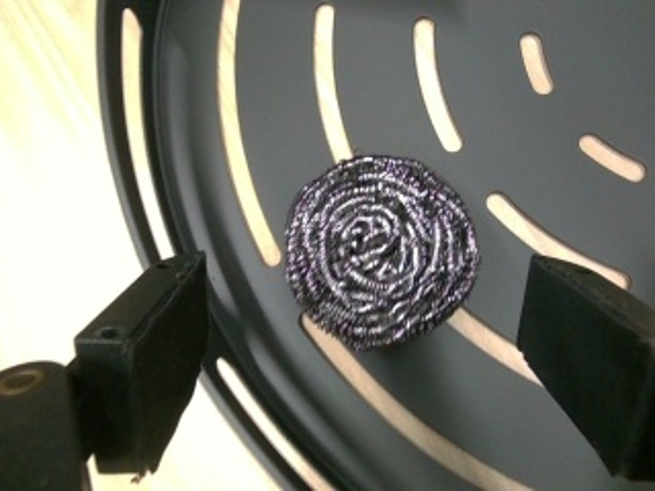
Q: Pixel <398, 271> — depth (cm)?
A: 13 cm
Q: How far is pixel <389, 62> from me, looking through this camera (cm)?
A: 18 cm
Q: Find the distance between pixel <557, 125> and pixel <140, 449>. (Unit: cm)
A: 17 cm
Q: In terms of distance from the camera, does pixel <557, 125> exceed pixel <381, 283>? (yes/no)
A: Yes
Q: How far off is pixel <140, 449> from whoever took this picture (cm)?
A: 7 cm
